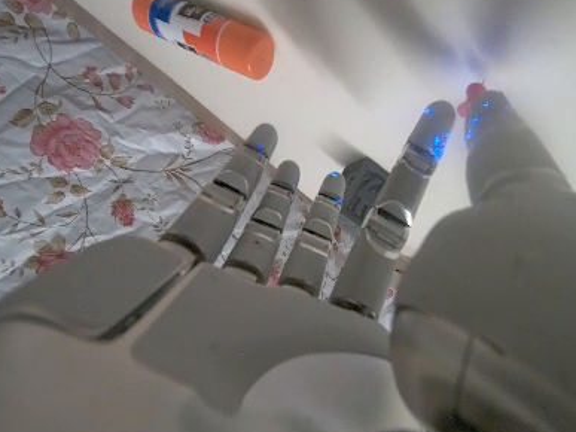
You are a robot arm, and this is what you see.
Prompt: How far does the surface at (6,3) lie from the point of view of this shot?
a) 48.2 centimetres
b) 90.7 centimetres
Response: a) 48.2 centimetres

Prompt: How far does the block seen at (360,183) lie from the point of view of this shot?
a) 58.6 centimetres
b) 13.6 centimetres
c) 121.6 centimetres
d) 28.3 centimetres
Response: d) 28.3 centimetres

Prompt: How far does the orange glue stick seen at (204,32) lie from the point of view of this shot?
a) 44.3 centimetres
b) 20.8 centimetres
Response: b) 20.8 centimetres

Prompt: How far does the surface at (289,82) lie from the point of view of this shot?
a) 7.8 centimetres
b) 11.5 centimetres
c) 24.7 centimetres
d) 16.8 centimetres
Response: c) 24.7 centimetres

